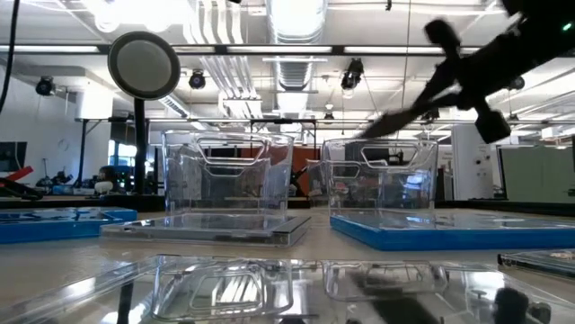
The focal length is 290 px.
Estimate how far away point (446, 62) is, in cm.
40.5
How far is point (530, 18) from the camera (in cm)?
34.4
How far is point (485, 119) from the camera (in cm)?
37.4
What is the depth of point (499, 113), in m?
0.375
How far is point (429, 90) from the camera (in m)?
0.424
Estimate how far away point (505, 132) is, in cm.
36.5
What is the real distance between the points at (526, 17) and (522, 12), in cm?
5.6
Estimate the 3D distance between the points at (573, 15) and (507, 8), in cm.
6.2
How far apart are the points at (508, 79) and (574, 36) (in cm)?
6.9
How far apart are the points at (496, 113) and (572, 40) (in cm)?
10.0
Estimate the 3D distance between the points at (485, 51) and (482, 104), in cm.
6.8
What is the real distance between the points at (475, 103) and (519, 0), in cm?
12.4
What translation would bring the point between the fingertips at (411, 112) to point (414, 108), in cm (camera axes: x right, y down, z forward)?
-0.1, -0.4, -1.2
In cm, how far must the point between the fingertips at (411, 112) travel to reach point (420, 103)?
2.3
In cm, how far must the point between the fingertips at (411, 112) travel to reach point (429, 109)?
3.4
